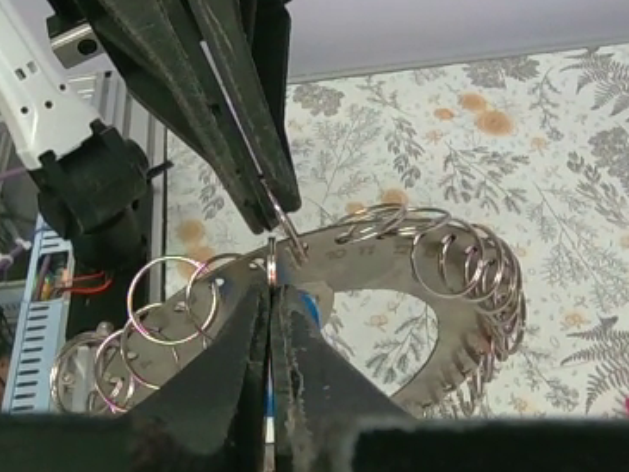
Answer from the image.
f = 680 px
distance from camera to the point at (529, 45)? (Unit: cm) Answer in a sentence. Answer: The distance between the lens and the point at (529, 45) is 88.9cm.
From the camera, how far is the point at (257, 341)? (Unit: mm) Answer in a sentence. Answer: The depth of the point at (257, 341) is 107mm.
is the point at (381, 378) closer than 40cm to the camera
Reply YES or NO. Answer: NO
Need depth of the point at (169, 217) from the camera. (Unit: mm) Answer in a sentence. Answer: The point at (169, 217) has a depth from the camera of 667mm.
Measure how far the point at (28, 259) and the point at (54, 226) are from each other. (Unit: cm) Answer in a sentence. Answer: From the point at (28, 259) to the point at (54, 226) it is 12.2cm.
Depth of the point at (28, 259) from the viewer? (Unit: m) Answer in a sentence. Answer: The camera is separated from the point at (28, 259) by 0.641m.
